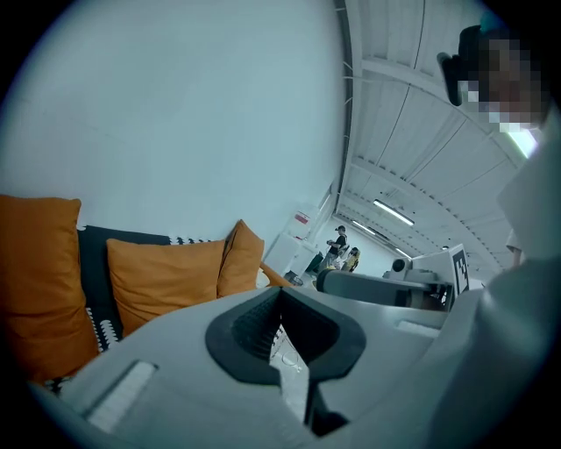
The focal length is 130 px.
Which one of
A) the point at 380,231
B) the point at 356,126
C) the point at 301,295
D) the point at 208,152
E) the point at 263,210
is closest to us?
the point at 301,295

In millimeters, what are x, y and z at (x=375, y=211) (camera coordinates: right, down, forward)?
(3080, -364, 3733)

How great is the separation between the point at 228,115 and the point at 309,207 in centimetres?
136.0

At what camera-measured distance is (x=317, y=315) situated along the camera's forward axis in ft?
0.224

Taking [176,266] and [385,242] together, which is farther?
[385,242]

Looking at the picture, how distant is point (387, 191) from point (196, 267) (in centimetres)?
380.0

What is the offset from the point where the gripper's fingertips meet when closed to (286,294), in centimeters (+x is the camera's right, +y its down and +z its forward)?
(-0.3, 0.2, -1.4)

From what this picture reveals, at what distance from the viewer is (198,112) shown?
1.188ft

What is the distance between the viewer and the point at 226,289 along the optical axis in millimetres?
720

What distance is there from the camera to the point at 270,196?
1.093 meters

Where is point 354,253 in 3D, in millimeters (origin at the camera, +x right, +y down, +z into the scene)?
(2624, 1091, 4255)

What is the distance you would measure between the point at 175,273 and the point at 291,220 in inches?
55.03

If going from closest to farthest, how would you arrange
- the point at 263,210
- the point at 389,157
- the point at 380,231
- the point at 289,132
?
the point at 289,132, the point at 263,210, the point at 389,157, the point at 380,231

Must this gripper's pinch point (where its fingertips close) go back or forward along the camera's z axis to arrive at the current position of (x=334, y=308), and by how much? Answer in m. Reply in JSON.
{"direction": "back", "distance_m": 0.039}

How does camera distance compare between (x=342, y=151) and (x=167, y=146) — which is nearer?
(x=167, y=146)

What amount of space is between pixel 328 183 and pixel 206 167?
8.248 ft

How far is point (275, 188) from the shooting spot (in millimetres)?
1097

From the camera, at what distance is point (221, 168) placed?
593 millimetres

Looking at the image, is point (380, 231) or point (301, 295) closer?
point (301, 295)

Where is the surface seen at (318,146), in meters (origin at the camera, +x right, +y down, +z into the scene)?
(0.437, -0.869, 1.356)

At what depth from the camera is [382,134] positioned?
150.0 centimetres

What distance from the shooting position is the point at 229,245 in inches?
32.62

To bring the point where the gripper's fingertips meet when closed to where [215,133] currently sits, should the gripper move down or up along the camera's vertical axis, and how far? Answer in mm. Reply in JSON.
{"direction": "up", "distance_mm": 435}

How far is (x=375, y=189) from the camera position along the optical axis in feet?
9.697

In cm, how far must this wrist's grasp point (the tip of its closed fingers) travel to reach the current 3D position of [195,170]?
59.6

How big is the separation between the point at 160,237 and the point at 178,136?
1.383ft

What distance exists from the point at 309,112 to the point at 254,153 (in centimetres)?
67.6
